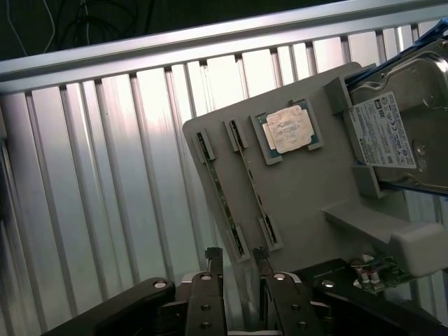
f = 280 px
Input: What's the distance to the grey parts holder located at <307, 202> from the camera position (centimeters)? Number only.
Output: 30.6
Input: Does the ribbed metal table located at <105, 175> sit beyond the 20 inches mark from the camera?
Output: No
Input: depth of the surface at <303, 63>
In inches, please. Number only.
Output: 12.1
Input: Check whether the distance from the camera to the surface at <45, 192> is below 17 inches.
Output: Yes
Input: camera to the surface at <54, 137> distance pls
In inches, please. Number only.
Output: 12.2
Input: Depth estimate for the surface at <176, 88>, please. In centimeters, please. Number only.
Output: 31.0
